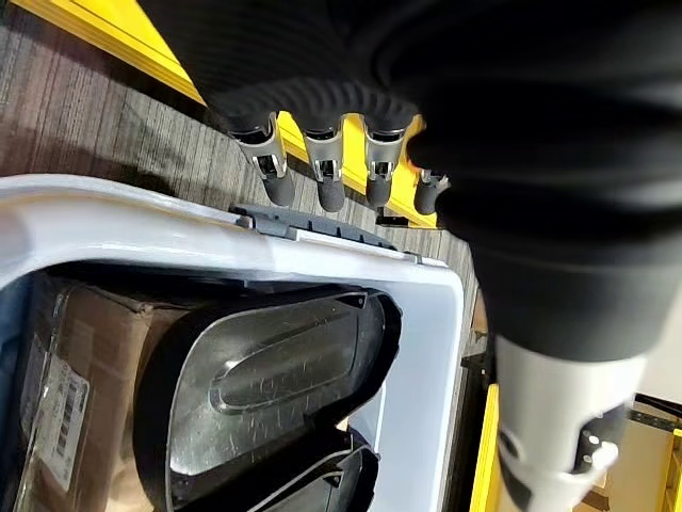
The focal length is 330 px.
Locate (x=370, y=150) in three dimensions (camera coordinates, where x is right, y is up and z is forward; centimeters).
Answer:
(1.0, 5.6, 15.0)

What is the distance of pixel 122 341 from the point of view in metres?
0.20

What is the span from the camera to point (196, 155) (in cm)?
59.4

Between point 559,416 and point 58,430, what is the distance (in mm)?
299

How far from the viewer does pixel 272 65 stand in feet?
0.24

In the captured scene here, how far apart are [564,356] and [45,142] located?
24.01 inches

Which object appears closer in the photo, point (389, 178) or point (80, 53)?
point (389, 178)

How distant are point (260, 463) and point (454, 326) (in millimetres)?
255

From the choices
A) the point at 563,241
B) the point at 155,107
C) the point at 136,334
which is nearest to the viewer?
the point at 563,241

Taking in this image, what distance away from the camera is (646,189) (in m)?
0.04

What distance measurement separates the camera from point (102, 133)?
0.49 meters

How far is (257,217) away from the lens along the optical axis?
0.596ft

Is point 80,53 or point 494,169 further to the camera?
point 80,53

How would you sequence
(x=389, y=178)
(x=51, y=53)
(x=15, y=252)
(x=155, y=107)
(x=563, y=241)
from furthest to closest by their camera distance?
(x=155, y=107) → (x=51, y=53) → (x=389, y=178) → (x=15, y=252) → (x=563, y=241)

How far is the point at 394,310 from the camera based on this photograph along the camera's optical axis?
387 millimetres

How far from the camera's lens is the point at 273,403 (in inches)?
11.10

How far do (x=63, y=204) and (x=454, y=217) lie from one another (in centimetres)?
12.3

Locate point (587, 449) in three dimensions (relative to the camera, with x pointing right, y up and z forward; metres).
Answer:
(0.048, -0.035, 0.068)

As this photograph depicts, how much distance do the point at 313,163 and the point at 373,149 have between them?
0.03 meters

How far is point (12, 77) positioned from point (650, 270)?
0.63 m

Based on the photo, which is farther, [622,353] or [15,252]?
[15,252]

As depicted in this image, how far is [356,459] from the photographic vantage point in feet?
1.27

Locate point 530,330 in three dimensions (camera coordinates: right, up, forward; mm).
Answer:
(34, -10, 62)
